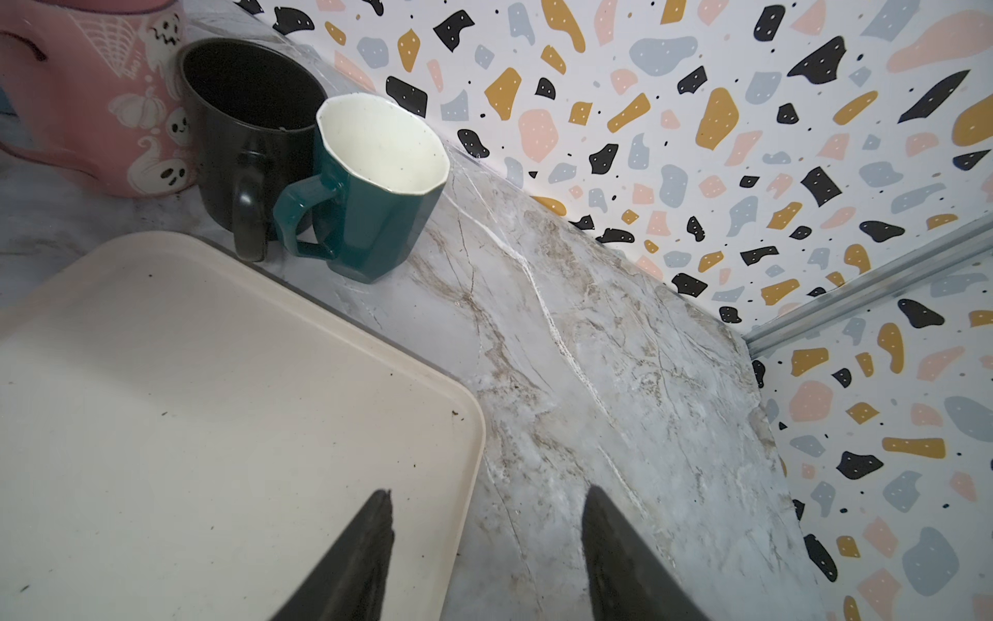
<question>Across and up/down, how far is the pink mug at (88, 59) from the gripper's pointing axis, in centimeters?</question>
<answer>Left 19.5 centimeters / up 11.3 centimeters.</answer>
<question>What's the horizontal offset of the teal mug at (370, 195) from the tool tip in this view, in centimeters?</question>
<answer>Left 6.7 centimeters.</answer>
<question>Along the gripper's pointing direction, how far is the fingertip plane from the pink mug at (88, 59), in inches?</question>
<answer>~5.7 inches.</answer>
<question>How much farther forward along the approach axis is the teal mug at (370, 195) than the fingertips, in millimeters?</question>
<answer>~150 millimeters.</answer>
